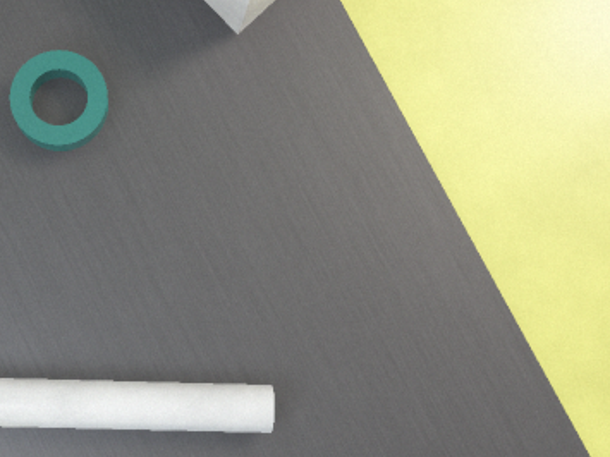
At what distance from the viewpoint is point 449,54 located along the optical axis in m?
0.633

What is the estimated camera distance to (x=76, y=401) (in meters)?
0.549

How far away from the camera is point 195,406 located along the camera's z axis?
0.559 metres

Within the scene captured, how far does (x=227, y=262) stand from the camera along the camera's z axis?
595 millimetres

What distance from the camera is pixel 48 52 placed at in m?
0.573

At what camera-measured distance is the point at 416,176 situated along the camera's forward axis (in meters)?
0.619
